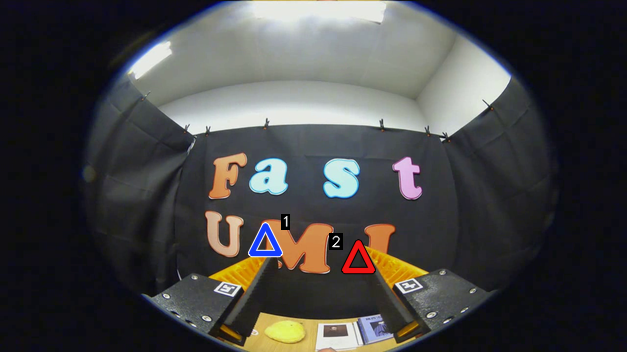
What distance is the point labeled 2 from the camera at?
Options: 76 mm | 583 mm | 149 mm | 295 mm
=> 583 mm
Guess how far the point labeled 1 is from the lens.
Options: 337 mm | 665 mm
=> 665 mm
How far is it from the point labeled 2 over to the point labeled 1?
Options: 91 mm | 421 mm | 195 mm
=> 421 mm
